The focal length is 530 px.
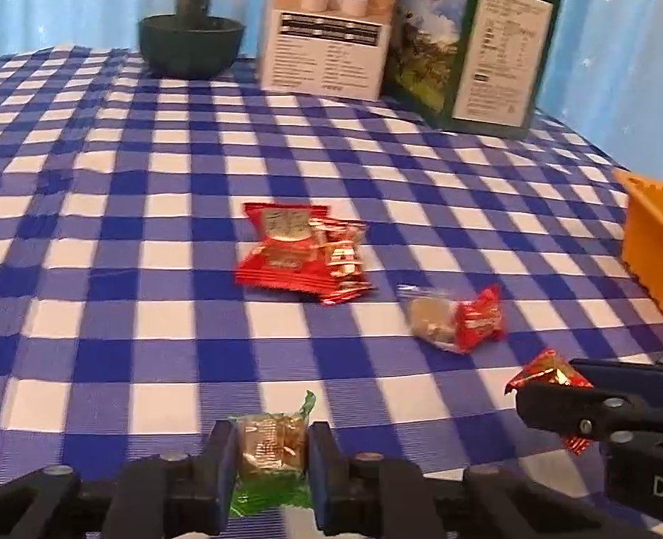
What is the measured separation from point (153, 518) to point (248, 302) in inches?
7.82

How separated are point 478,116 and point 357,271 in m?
0.339

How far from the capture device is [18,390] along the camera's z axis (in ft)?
0.630

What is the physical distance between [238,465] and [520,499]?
0.241 ft

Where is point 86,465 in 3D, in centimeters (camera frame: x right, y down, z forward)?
(-9.1, 7.3, 17.4)

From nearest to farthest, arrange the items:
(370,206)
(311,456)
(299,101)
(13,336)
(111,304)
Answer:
(311,456) < (13,336) < (111,304) < (370,206) < (299,101)

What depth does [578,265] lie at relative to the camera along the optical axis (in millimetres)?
373

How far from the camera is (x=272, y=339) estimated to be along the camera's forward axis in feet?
0.823

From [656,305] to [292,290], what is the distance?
0.282 meters

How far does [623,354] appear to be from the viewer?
0.972 ft

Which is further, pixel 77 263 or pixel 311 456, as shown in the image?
pixel 77 263

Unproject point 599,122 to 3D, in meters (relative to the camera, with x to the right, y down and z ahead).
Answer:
(0.506, -0.278, 0.879)

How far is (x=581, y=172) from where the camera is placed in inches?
20.83

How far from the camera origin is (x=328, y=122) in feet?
1.639

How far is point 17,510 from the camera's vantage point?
0.072 meters

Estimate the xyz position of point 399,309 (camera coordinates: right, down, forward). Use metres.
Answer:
(0.037, 0.021, 0.287)

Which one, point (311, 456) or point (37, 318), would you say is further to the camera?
point (37, 318)

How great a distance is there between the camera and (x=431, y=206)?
15.52 inches

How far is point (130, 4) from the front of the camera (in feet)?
2.497

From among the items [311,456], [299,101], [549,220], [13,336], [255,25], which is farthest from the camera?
[255,25]

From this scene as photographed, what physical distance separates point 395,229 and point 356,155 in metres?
0.107

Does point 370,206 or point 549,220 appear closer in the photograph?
point 370,206

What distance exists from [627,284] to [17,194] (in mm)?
447
